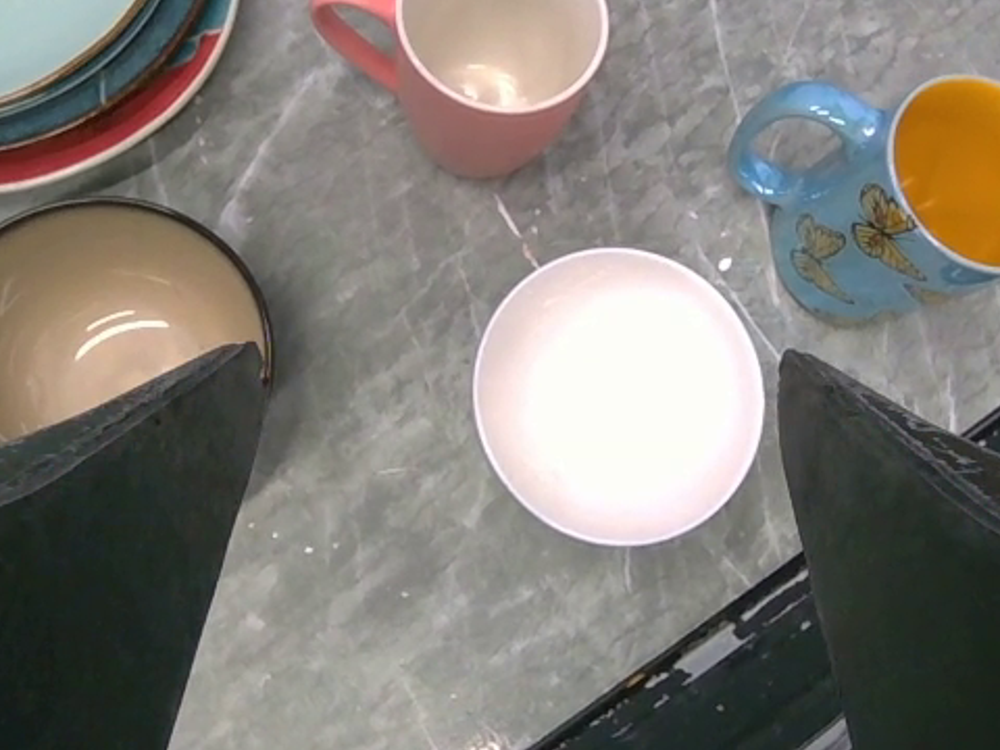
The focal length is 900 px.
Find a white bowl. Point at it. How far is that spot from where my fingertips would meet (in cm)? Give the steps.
Where the fingertips would meet: pixel (514, 370), depth ~ 14.9 cm
White bowl: pixel (617, 373), depth ~ 39.1 cm
Forward = object depth - fingertip depth = 39.1 - 14.9 = 24.2 cm
Right of the fingertips ~ 3.5 cm
Down from the fingertips ~ 3.0 cm
Distance = sqrt(forward**2 + right**2 + down**2) = sqrt(24.2**2 + 3.5**2 + 3.0**2) = 24.6 cm
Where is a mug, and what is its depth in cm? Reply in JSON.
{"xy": [973, 163], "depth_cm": 39.5}
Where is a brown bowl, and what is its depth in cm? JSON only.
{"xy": [96, 290], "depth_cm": 35.2}
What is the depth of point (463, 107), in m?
0.34
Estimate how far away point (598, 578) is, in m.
0.40
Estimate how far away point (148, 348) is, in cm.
36.6
